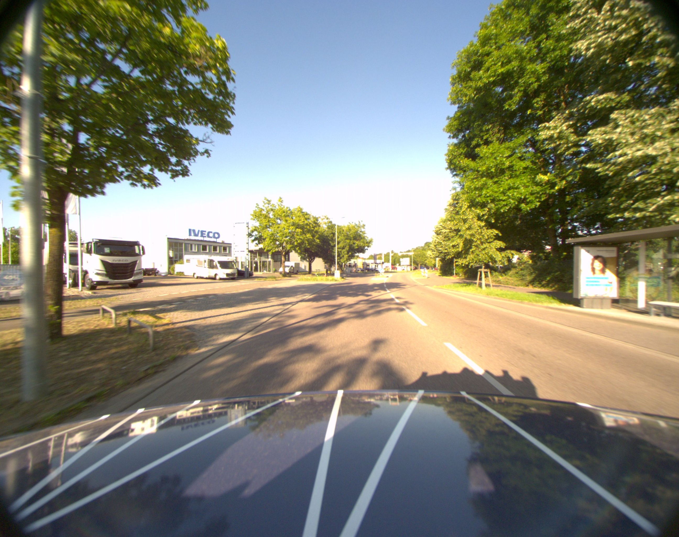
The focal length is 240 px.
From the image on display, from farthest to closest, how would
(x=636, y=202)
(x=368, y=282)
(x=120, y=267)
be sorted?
(x=368, y=282) → (x=120, y=267) → (x=636, y=202)

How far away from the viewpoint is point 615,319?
23.7 ft

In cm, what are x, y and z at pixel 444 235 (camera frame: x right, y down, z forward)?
(1333, -463, 3057)

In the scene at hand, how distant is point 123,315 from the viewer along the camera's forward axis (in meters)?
8.18

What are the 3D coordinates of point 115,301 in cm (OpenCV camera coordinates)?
(-1066, 144, 1130)

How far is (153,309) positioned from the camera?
30.6ft

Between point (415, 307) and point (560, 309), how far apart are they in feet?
17.3

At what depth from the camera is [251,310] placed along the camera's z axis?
946 centimetres

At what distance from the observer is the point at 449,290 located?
1670 cm

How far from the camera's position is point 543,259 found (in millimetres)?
19967

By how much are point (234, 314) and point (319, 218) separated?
1564 inches

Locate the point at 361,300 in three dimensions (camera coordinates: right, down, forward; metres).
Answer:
(1.09, 1.49, 12.37)

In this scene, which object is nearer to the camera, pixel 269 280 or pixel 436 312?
pixel 436 312

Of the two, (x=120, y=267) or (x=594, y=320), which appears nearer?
(x=594, y=320)

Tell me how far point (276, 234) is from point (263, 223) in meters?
3.30

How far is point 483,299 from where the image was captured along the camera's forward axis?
41.2 feet

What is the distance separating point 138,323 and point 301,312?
16.3 feet

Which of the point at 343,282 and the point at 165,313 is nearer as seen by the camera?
the point at 165,313

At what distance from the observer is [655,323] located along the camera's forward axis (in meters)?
6.74

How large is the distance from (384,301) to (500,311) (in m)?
4.74

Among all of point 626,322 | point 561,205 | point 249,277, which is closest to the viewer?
point 626,322

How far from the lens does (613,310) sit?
8.93 m

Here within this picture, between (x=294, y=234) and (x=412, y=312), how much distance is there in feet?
85.1
